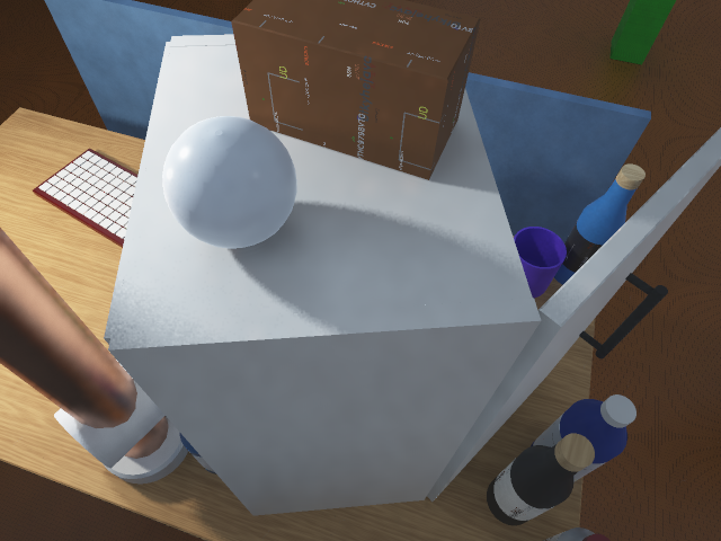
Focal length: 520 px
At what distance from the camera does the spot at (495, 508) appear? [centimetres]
63.1
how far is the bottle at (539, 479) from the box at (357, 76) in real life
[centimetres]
43.1
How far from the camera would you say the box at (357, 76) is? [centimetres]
27.7
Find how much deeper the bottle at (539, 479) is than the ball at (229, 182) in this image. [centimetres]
28.0
